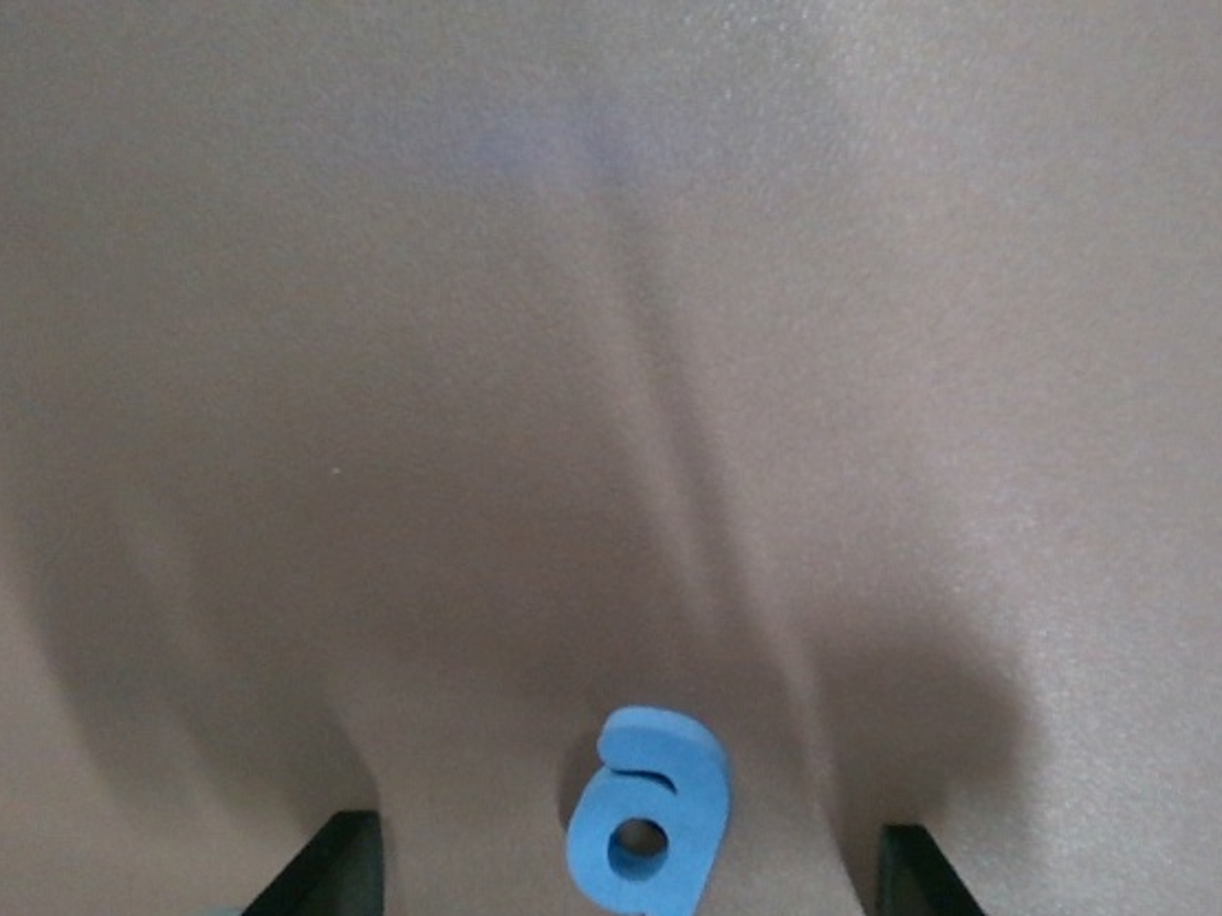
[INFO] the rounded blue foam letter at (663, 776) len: 3.4 cm
